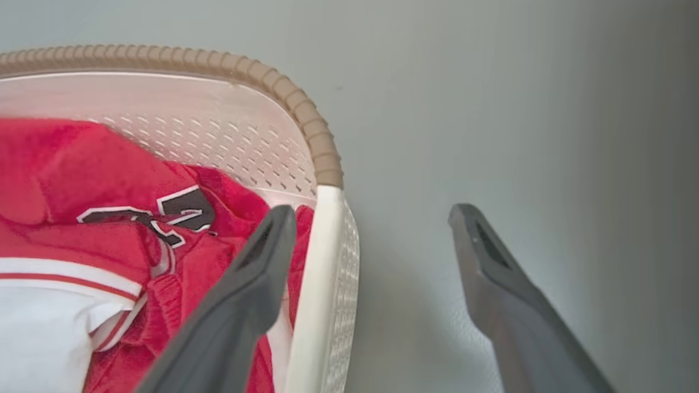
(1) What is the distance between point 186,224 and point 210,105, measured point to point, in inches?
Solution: 3.6
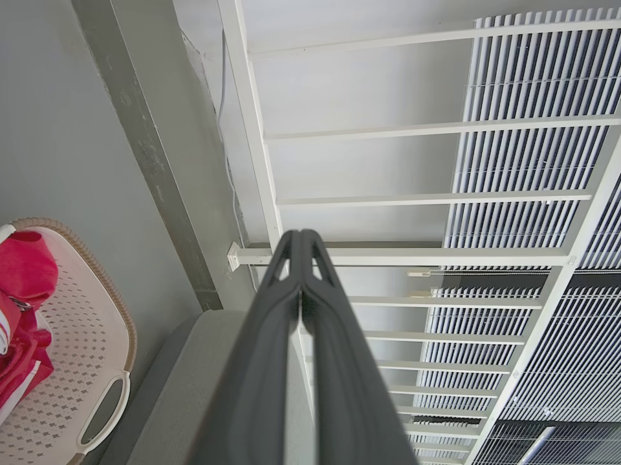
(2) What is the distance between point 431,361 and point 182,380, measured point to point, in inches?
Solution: 39.8
